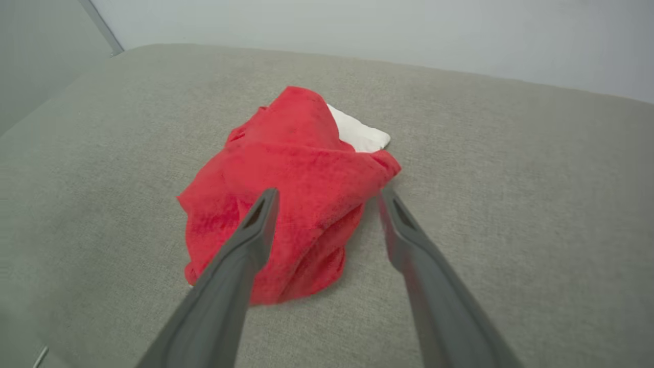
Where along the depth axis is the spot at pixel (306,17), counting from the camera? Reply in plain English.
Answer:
Depth: 558 millimetres.
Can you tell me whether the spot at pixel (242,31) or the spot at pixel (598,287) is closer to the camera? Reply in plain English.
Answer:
Going with the spot at pixel (598,287).
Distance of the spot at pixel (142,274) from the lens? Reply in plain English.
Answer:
Approximately 225 millimetres.
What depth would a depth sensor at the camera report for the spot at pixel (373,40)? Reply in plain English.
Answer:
542 millimetres or so.
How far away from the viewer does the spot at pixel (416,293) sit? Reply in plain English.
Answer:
72 millimetres or so.
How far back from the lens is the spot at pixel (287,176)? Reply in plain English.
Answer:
That's 164 millimetres.
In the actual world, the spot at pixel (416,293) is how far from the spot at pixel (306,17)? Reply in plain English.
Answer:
My estimate is 634 millimetres.
